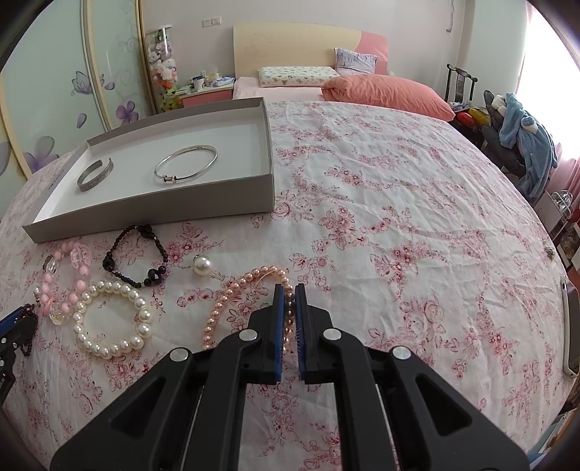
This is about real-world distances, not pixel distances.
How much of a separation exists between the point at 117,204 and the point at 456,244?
278mm

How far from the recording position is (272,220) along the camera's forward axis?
0.166m

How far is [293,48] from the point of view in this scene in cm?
148.8

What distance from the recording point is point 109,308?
113 mm

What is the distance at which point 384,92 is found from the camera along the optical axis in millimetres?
875

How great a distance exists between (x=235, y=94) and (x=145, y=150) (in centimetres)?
145.8

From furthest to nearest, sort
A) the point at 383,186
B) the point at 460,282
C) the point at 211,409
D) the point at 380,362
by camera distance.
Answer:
the point at 383,186 → the point at 460,282 → the point at 380,362 → the point at 211,409

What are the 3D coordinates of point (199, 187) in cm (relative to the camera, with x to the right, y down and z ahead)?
(-6.0, -3.2, 13.9)

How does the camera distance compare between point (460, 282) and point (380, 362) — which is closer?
point (380, 362)

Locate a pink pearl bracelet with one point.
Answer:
(232, 300)

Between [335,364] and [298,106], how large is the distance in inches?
15.02

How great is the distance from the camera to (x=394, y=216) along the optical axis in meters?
0.172

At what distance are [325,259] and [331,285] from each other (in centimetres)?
1.9

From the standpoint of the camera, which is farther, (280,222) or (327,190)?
(327,190)

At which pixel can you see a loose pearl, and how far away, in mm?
[202,266], 131 mm

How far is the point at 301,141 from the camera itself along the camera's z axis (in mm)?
248

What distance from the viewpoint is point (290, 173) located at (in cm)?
20.5

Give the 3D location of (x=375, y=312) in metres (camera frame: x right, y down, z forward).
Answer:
(0.051, 0.046, 0.121)

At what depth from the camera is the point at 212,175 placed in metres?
0.200
